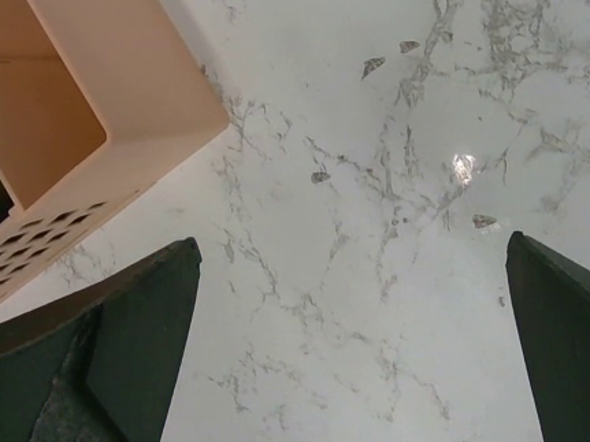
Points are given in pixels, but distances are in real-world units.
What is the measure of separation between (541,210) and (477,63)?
7.4 centimetres

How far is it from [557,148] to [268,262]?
0.532 feet

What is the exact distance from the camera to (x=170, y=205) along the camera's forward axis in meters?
0.32

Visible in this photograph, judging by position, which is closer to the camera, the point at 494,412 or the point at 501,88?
the point at 501,88

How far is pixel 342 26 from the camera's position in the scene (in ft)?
0.84

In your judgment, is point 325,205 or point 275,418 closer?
point 325,205

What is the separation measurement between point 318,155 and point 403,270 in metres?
0.07

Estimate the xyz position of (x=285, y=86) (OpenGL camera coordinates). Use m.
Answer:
(-0.005, 0.069, -0.275)

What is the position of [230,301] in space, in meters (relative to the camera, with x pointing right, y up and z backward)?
(-0.036, -0.047, -0.323)

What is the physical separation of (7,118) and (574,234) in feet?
0.88

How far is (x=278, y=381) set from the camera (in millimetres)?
322

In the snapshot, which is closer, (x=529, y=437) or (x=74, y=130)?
(x=529, y=437)

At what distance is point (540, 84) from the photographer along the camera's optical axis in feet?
0.73

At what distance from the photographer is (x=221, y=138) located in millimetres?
299

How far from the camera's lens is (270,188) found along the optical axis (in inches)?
11.55

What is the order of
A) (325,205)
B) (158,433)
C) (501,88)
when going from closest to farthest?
1. (158,433)
2. (501,88)
3. (325,205)

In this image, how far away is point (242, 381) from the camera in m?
0.33

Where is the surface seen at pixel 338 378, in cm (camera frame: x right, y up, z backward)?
(2.5, -8.8, -30.5)

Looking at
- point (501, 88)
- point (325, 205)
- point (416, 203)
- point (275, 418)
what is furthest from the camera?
point (275, 418)

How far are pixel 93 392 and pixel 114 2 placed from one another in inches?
8.57

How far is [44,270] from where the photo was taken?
1.249ft

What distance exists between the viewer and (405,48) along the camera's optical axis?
9.63 inches

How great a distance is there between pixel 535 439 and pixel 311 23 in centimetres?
23.8
